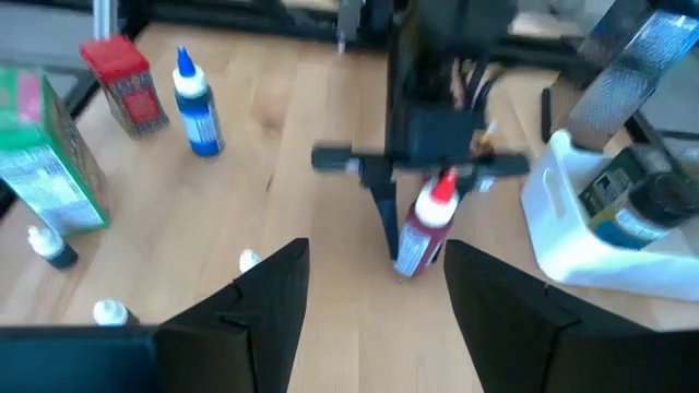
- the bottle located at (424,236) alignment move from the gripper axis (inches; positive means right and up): 2, -3
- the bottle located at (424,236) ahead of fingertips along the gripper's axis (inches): 6
